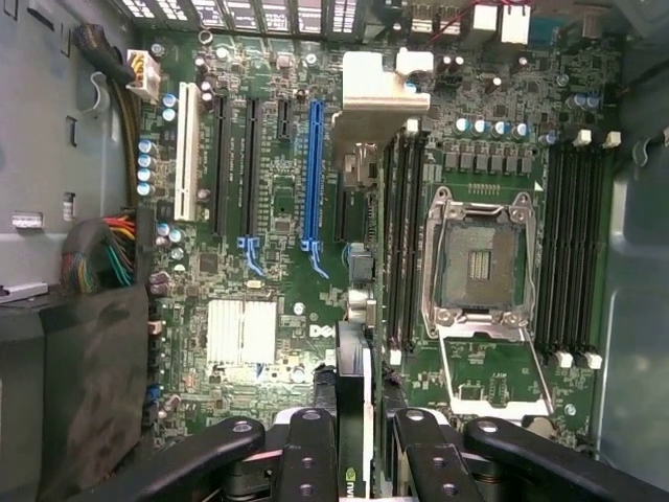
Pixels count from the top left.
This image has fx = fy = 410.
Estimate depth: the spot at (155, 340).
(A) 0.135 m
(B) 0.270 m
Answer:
B
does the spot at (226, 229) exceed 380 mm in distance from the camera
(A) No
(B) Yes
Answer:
A
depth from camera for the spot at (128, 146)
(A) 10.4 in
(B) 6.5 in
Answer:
A
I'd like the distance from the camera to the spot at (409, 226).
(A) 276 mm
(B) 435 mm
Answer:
A
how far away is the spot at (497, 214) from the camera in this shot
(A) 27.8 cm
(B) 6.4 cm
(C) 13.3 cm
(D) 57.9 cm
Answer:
A
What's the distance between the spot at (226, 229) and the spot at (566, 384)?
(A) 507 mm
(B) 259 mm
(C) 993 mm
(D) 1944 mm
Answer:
B
